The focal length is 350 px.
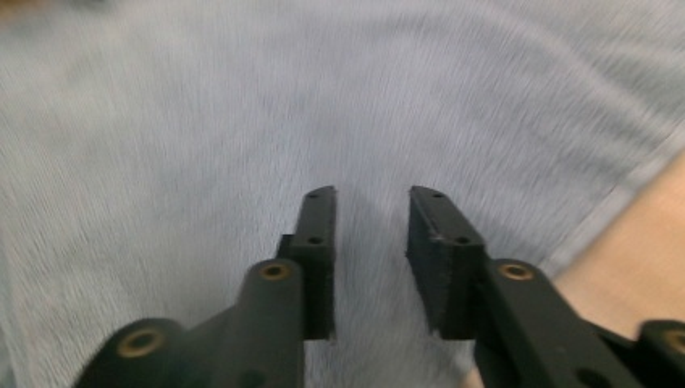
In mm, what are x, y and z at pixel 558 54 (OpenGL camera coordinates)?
(104, 67, -168)

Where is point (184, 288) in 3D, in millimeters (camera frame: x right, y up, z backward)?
(-67, -40, -149)

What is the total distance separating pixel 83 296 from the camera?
0.155m

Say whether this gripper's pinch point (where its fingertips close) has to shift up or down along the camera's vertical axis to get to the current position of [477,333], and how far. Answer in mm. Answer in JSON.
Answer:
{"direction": "down", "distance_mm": 24}

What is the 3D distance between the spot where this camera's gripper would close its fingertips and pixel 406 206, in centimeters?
3.2

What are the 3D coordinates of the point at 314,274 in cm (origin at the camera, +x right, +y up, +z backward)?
(-0.6, -1.8, -7.7)

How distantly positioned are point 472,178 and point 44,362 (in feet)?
0.635

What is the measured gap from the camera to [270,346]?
0.054m

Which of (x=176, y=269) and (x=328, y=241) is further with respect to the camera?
(x=176, y=269)

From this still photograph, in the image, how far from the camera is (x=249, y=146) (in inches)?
6.98

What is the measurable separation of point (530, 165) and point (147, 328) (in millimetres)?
146

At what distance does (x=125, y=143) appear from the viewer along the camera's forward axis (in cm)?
19.4

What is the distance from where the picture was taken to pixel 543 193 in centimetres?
14.1

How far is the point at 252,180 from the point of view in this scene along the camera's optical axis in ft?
0.552

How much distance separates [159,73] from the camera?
213 mm

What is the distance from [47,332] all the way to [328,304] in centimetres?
14.7

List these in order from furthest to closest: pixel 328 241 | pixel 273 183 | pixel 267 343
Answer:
pixel 273 183 > pixel 328 241 > pixel 267 343

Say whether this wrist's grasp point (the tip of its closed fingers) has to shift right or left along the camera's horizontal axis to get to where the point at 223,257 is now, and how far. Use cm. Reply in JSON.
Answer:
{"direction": "left", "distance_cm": 6.0}

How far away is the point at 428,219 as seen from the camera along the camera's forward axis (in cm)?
8.9

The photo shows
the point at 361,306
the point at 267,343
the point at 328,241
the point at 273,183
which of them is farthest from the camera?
the point at 273,183

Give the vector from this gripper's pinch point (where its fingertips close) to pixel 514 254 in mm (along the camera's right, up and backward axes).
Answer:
(53, -15, -13)

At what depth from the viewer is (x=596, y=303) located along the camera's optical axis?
0.120m

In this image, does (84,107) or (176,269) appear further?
(84,107)

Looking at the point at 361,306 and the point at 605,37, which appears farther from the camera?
the point at 605,37

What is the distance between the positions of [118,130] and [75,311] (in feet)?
0.327

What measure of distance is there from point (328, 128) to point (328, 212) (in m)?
0.090

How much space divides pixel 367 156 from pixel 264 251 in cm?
6.3
